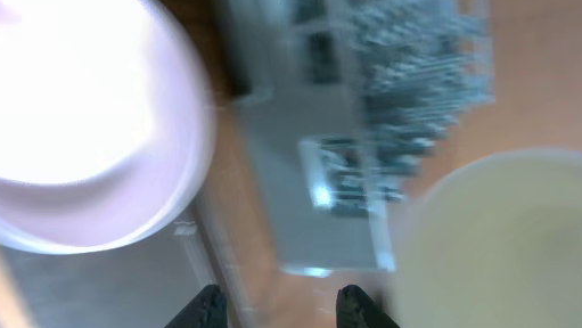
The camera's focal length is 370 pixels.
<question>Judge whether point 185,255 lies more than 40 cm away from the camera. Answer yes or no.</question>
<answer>No</answer>
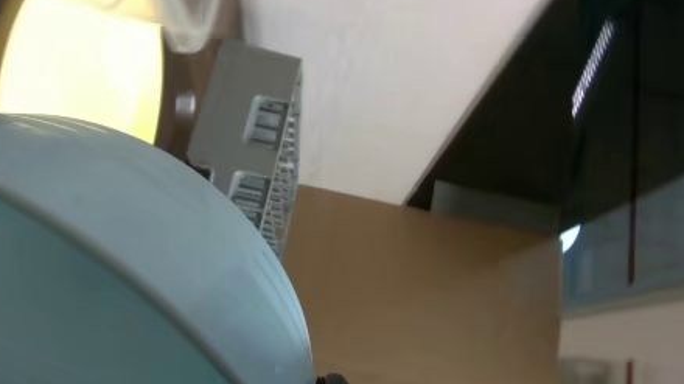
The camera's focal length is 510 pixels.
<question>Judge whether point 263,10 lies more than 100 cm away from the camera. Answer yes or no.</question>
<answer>No</answer>
